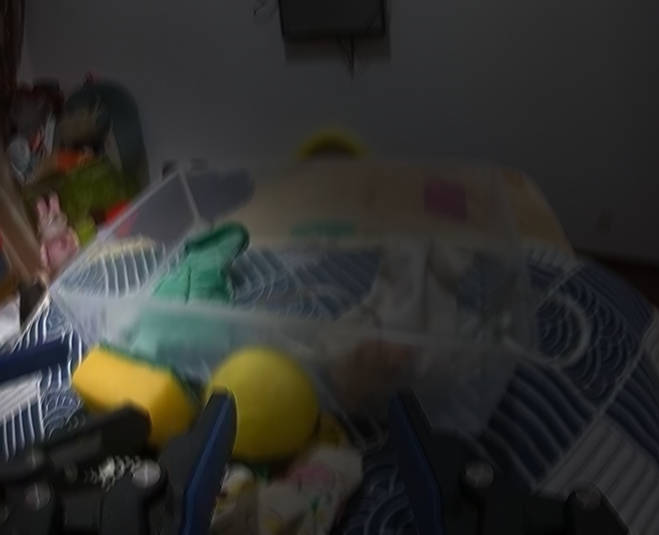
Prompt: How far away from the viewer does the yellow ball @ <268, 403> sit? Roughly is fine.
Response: 139 mm

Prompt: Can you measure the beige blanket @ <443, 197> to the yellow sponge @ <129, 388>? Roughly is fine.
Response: 228 mm

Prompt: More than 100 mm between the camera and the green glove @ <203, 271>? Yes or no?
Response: yes

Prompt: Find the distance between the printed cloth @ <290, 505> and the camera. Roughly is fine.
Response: 120 mm

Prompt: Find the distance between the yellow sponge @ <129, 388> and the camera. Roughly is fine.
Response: 142 mm

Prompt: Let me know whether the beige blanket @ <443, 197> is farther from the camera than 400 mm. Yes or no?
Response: no

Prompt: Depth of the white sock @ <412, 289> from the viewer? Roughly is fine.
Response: 178 mm

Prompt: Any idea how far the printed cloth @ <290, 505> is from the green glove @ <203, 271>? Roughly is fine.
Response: 164 mm

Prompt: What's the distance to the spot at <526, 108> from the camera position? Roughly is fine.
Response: 1315 mm

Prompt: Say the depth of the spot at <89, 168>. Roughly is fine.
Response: 1373 mm

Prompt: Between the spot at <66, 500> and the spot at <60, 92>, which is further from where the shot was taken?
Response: the spot at <60, 92>

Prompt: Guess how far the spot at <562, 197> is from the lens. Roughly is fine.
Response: 1469 mm

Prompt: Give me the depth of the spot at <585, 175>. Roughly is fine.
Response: 1388 mm

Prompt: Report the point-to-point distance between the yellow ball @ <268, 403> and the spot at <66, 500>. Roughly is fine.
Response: 88 mm

